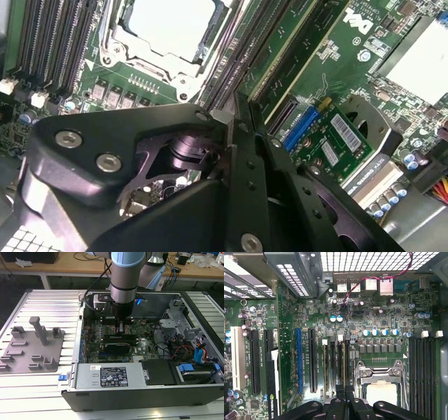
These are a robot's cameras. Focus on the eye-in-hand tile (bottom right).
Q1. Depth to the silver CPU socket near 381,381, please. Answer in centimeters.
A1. 19.5 cm.

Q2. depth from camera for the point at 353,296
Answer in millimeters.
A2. 196 mm.

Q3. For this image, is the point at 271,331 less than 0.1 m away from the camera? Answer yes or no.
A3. No.

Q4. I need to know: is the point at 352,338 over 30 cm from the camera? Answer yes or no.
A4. No.

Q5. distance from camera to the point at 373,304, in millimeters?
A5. 199 mm.

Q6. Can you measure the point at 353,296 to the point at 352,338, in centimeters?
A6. 6.1 cm.

